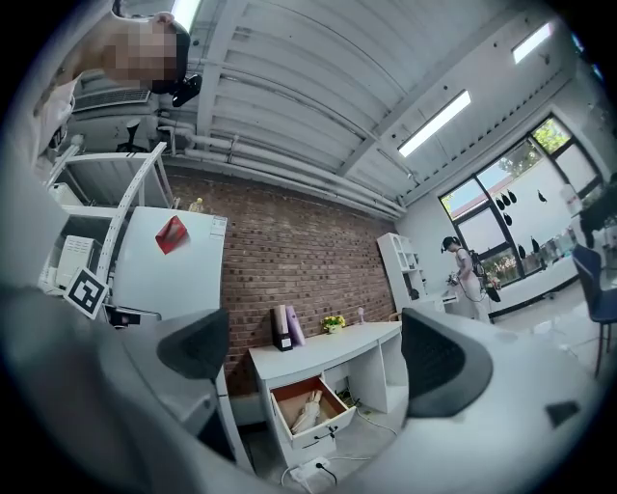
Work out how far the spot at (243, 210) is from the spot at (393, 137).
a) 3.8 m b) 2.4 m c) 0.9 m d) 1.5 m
b) 2.4 m
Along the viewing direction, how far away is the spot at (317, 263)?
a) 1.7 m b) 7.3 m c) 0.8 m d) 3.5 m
a) 1.7 m
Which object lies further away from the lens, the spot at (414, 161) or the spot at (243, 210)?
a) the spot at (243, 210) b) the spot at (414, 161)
b) the spot at (414, 161)
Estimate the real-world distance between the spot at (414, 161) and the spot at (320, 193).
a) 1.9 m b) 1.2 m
a) 1.9 m
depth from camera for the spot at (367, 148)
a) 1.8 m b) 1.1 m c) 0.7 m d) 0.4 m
a) 1.8 m
